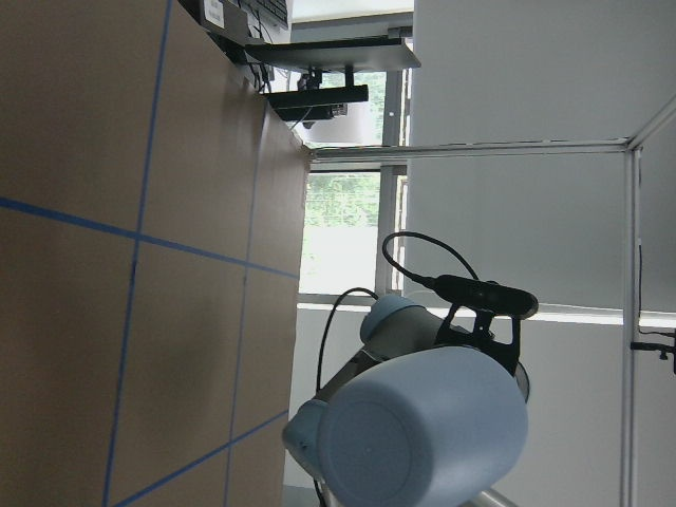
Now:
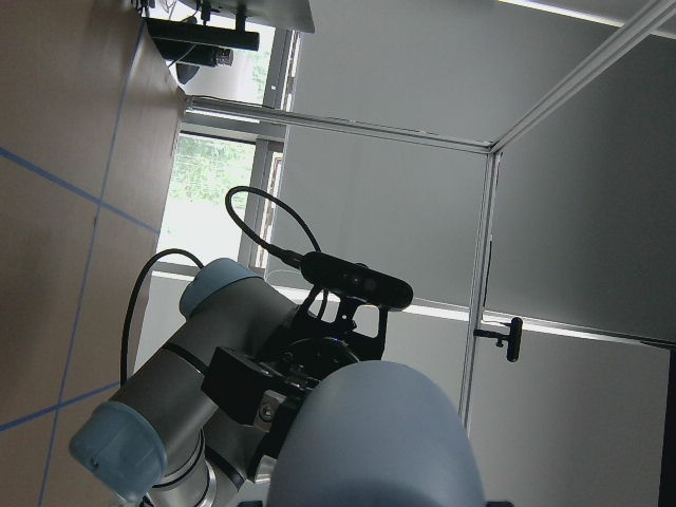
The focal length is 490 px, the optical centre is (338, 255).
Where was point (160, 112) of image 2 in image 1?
[288, 172]
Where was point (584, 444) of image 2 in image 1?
out of view
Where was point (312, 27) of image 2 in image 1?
[419, 64]
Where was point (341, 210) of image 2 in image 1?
[472, 226]
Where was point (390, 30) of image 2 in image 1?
[503, 35]
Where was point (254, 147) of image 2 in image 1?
[379, 174]
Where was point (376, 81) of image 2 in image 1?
[494, 90]
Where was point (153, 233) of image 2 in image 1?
[294, 279]
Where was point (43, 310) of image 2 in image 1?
[211, 364]
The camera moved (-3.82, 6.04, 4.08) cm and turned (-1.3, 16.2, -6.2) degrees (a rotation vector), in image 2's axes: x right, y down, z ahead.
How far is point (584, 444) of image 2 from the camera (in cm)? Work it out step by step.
In image 1: out of view, so can't triangulate
Estimated depth: about 246.4 cm
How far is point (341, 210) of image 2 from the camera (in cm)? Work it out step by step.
In image 1: (472, 226)
Lens distortion: small
With the camera's turn undone = (472, 226) rotated by (1.3, -16.2, 6.2) degrees = (333, 223)
Parallax in y = 223 - 210 = 13 px
Pixels from centre = 223 - 255 = -32 px
Depth = (focal length * move down - pixels from centre * move ahead) / parallax = (490 * 6.04 - (-32) * 4.08) / 13 = (2959.6 - (-130.56)) / 13 = 3090.16 / 13 = 237.7 cm
